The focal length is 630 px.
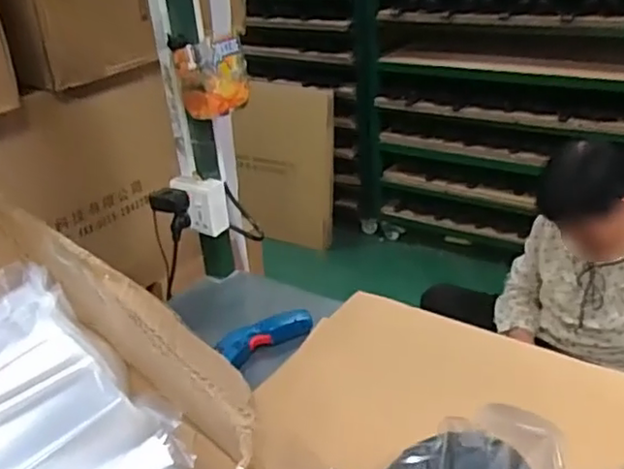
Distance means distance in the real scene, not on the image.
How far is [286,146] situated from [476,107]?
73.9 cm

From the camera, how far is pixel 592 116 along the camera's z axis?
7.065 ft

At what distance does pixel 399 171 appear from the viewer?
2.56 m

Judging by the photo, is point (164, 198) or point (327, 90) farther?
point (327, 90)

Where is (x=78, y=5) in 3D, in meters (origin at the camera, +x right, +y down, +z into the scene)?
(-0.405, -0.397, 1.098)

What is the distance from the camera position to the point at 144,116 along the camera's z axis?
131.8cm

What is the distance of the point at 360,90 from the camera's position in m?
2.46

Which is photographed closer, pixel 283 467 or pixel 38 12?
pixel 283 467

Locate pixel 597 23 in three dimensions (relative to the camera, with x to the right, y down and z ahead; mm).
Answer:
(893, -659, 1983)

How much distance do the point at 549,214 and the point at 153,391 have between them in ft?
3.16

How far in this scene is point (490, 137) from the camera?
2.33 meters

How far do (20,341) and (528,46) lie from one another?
77.93 inches

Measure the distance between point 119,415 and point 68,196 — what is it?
28.49 inches

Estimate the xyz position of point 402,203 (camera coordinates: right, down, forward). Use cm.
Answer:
(37.3, -13.0, 261.1)

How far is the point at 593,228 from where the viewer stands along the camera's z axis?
1349 mm

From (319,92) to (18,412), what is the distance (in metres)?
1.97

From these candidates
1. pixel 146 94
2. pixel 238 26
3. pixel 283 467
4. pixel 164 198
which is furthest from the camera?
pixel 238 26

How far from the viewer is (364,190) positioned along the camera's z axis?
2652mm

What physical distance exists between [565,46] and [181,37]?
162.3 centimetres

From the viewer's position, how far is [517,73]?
7.252 feet

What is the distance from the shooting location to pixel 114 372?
27.42 inches

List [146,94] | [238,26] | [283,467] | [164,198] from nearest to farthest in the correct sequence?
[283,467] < [164,198] < [146,94] < [238,26]

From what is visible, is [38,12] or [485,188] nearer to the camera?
[38,12]
